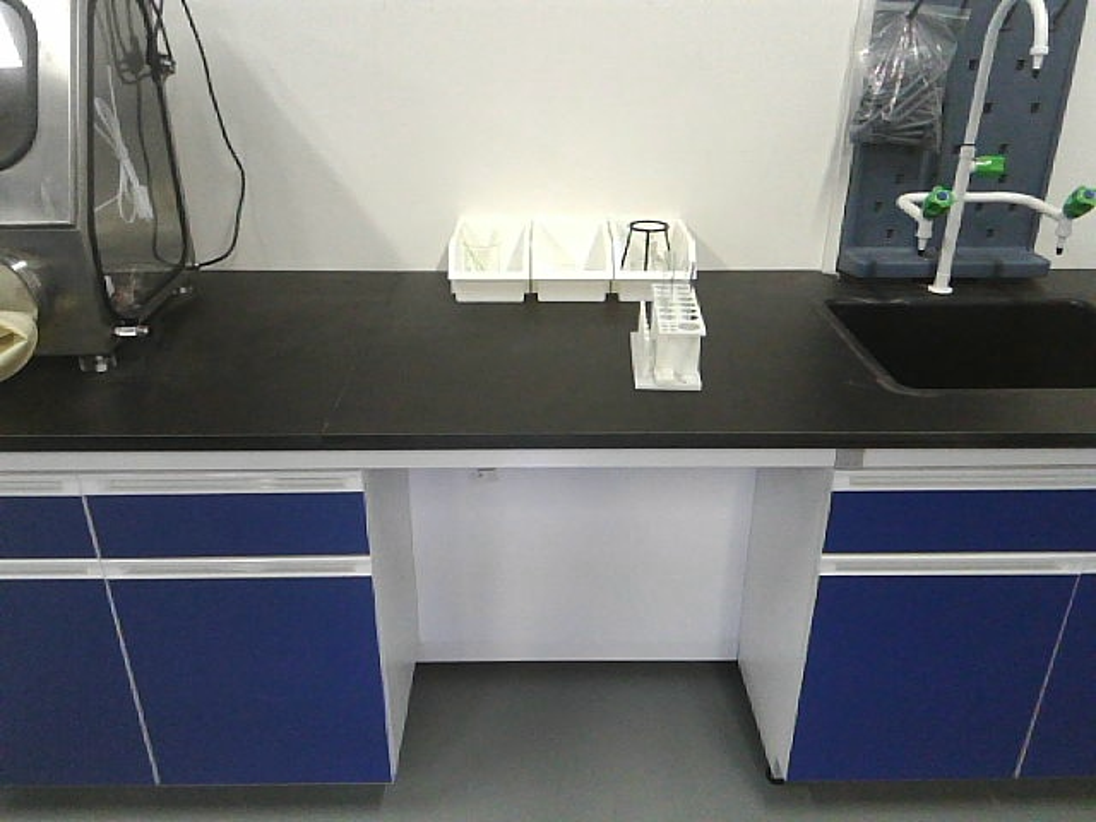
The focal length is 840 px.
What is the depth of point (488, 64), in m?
1.632
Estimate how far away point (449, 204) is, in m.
1.736
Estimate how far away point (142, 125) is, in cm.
167.1
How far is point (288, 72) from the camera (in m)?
1.660
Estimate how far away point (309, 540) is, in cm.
123.6
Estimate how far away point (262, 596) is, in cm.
129.1
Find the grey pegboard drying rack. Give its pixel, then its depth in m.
(1023, 108), 1.632 m
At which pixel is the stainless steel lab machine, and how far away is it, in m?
(89, 108), 1.249 m
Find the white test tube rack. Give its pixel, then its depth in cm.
(667, 346), 126.2 cm
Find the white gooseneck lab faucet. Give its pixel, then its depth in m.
(920, 211), 1.447 m
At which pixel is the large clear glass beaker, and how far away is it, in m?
(480, 256), 1.724 m
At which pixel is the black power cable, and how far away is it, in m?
(161, 84), 1.649 m
